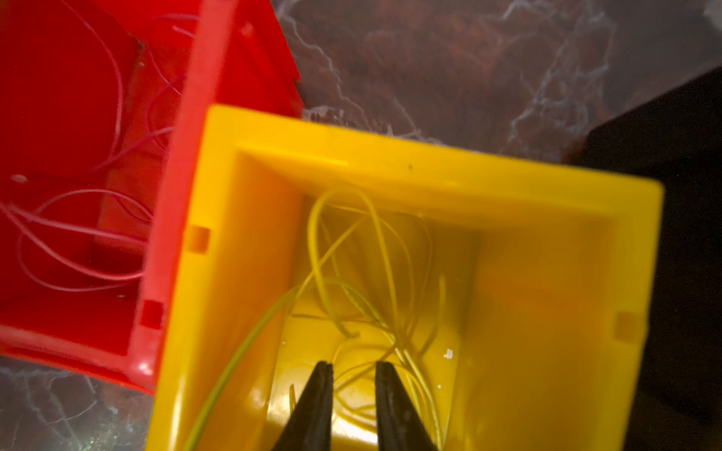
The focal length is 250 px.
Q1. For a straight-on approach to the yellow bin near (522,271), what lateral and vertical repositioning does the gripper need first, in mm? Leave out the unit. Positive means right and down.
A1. [65, -30]

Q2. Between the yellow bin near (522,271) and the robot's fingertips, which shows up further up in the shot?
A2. the yellow bin near (522,271)

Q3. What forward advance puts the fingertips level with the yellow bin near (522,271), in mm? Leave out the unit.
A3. 19

